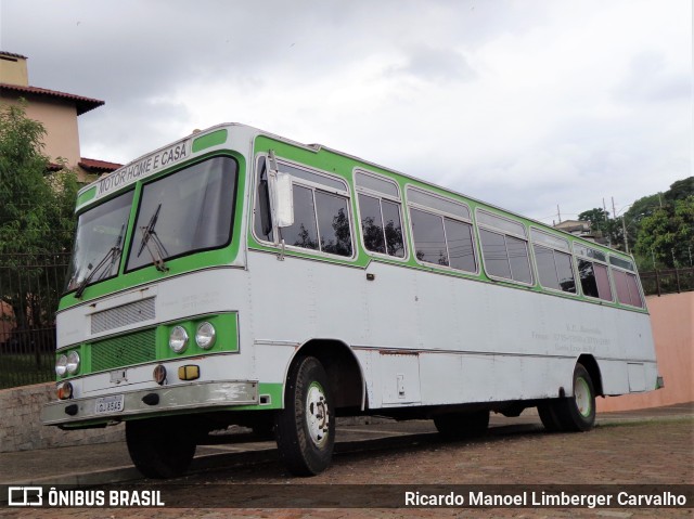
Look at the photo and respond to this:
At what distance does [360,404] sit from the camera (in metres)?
8.00

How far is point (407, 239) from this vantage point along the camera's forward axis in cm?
948

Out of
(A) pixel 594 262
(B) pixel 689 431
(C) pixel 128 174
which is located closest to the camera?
(C) pixel 128 174

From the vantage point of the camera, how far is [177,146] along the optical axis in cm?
759

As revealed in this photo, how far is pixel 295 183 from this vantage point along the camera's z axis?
779 cm

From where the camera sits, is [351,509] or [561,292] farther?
[561,292]

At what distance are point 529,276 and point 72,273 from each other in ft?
23.6

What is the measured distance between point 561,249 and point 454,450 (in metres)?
5.21

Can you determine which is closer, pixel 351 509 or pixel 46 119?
pixel 351 509

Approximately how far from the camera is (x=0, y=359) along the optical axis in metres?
12.3

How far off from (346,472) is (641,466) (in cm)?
289

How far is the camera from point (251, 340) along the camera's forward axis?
670cm

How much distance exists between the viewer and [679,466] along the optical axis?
7.76 meters

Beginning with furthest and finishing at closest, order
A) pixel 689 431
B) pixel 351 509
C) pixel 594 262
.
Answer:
pixel 594 262 → pixel 689 431 → pixel 351 509

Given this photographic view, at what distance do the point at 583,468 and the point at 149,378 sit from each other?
4163 millimetres

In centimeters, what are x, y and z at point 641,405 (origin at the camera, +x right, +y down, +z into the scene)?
(1042, 518, 2825)

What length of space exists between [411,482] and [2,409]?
24.2ft

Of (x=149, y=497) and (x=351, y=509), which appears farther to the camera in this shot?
(x=149, y=497)

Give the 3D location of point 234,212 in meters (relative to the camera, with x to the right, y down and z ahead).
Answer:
(-0.98, -0.41, 6.96)

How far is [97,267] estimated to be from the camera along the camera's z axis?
7.87m

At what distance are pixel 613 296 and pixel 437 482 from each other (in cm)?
998

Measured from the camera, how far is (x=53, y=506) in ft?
22.6

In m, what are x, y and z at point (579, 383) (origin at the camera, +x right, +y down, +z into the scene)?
(3.97, 2.11, 13.61)
